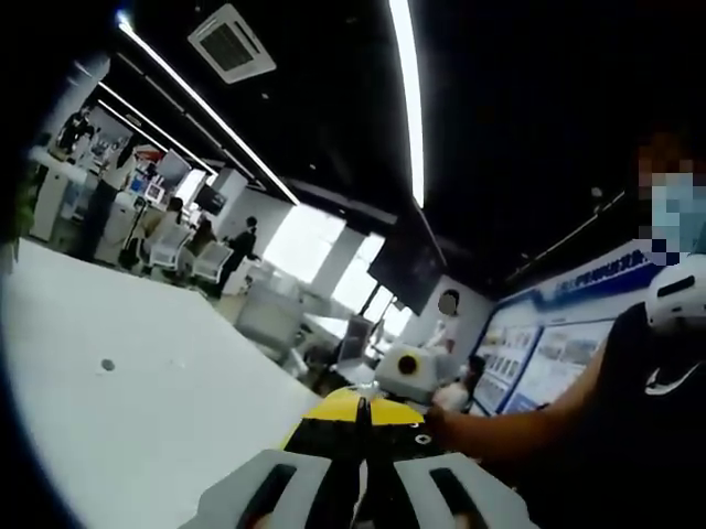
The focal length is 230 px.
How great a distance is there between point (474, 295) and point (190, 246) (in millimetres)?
5005

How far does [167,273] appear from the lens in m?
2.334

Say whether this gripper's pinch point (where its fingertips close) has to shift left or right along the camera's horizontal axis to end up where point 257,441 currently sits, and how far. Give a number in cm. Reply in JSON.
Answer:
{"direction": "left", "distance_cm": 25.0}

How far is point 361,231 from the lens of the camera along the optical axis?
16.984 ft

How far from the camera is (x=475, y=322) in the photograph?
4.200 metres

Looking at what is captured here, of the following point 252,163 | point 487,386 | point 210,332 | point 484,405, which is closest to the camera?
point 210,332

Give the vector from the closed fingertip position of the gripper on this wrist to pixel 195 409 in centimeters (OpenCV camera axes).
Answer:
(-38.7, 22.9, 25.3)

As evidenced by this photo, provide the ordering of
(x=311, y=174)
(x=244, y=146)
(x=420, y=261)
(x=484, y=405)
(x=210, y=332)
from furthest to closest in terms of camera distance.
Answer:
(x=311, y=174)
(x=244, y=146)
(x=484, y=405)
(x=420, y=261)
(x=210, y=332)

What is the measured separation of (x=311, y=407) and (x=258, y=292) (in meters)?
1.079

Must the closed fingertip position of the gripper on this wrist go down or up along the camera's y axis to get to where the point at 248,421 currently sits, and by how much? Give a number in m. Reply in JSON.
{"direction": "down", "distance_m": 0.287}

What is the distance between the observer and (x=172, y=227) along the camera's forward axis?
5.723 ft

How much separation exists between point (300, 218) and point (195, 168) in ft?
14.024

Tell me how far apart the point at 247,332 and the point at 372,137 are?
2.567m

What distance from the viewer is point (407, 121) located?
1.455 metres

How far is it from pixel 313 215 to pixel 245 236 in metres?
2.488

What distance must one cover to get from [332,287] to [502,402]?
3929mm

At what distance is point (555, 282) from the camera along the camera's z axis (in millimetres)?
2092

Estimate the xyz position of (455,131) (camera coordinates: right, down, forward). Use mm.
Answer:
(858, -1496, 1741)

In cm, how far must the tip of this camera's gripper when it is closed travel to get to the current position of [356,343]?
96.9

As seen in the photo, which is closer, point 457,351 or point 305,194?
point 457,351

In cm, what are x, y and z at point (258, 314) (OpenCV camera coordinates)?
(-74.3, 18.5, 150.6)

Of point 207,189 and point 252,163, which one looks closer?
point 207,189

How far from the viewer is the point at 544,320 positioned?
6.550 feet

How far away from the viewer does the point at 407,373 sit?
0.829 feet

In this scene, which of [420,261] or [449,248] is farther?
[449,248]

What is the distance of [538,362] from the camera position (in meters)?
1.697

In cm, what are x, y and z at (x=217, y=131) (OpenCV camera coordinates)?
(-312.6, -332.4, 336.0)
